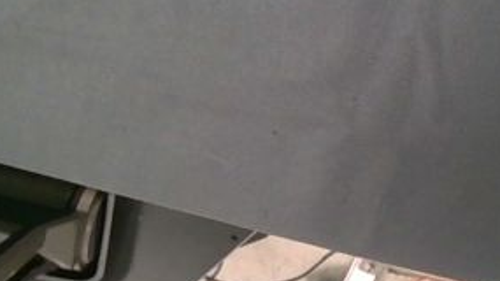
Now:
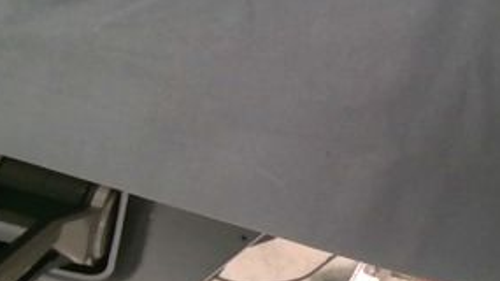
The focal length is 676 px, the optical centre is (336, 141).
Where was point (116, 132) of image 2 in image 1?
[54, 118]
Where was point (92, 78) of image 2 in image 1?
[24, 61]
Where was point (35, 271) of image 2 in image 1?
[20, 277]
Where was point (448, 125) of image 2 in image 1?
[398, 97]
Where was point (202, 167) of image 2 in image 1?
[146, 152]
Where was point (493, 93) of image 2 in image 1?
[444, 62]
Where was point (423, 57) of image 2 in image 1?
[367, 25]
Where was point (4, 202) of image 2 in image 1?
out of view
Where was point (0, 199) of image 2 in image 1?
out of view
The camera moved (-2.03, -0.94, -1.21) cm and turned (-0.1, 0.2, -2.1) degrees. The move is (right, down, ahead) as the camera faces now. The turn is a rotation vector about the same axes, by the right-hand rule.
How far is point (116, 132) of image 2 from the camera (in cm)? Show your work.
Match in image 1: (54, 118)
Lens distortion: small
Without the rotation = (54, 118) rotated by (0.1, -0.2, 2.1) degrees = (52, 106)
Parallax in x = 52 - 116 = -64 px
Pixels from centre = 52 - 336 = -284 px
Depth = (focal length × move right - pixels from centre × move ahead) / parallax = (676 × (-2.03) - (-284) × (-1.21)) / (-64) = (-1372.28 - 343.64) / (-64) = -1715.92 / (-64) = 26.8 cm
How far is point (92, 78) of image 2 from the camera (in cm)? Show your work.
Match in image 1: (24, 61)
Lens distortion: small
Without the rotation = (24, 61) rotated by (0.1, -0.2, 2.1) degrees = (24, 48)
Parallax in x = 24 - 92 = -68 px
Pixels from centre = 24 - 336 = -312 px
Depth = (focal length × move right - pixels from centre × move ahead) / parallax = (676 × (-2.03) - (-312) × (-1.21)) / (-68) = (-1372.28 - 377.52) / (-68) = -1749.8 / (-68) = 25.7 cm
